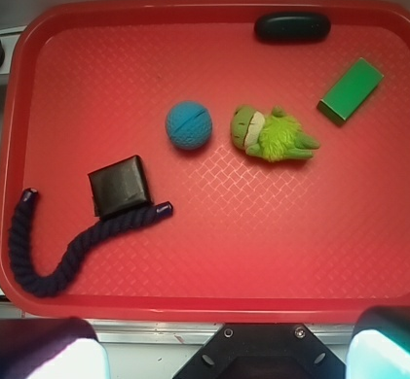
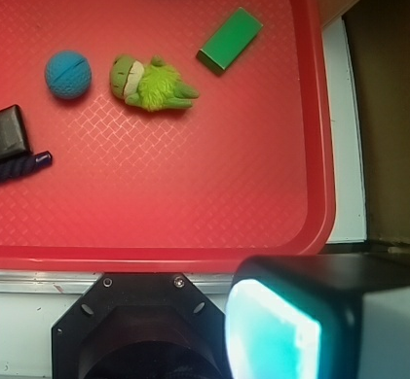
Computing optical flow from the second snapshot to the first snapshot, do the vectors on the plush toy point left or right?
right
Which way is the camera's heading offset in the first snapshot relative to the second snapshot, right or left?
left
